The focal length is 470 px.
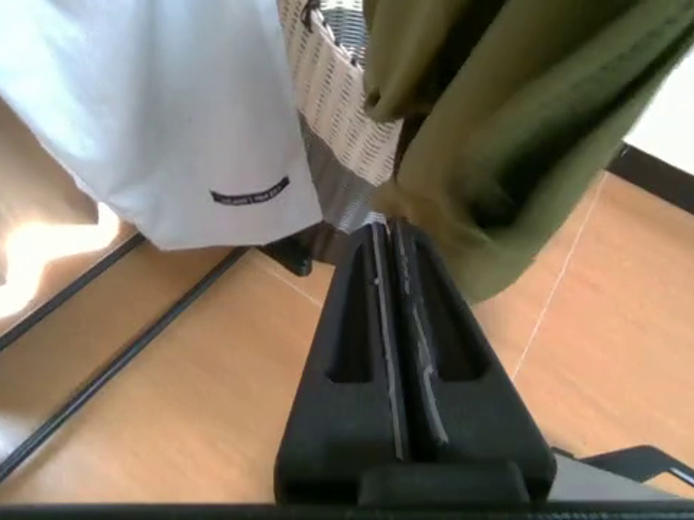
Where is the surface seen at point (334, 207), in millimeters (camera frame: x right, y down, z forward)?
(-20, -88, 783)

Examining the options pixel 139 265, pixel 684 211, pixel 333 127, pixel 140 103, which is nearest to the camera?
pixel 140 103

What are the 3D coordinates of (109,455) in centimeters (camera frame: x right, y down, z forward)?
(-35.7, 29.5, 70.4)

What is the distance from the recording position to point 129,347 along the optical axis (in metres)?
0.796

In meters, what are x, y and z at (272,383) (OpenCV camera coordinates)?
(-0.127, 0.213, 0.810)

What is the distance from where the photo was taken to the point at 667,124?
111.2 cm

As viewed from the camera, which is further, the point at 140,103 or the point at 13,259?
the point at 13,259

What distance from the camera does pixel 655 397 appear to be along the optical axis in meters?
0.870

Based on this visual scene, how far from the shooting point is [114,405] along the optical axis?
29.32 inches

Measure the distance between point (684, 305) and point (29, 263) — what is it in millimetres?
1294

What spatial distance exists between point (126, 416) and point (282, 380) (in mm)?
251

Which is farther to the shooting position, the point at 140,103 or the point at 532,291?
the point at 532,291

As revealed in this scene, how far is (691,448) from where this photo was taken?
0.826 meters

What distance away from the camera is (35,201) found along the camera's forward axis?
72.4 centimetres

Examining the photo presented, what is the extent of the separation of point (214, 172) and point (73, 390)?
1.486 feet

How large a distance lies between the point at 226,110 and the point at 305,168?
12.8cm

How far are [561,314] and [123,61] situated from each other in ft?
2.862

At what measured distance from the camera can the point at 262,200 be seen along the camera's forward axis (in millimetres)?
606

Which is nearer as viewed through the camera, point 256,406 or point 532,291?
point 256,406

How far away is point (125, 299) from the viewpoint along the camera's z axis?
0.845 metres

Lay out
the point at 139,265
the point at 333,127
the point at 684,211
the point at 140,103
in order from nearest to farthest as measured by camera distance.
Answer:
the point at 140,103 < the point at 333,127 < the point at 139,265 < the point at 684,211

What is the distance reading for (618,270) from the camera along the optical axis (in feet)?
3.427

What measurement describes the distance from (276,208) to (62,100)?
0.857 feet
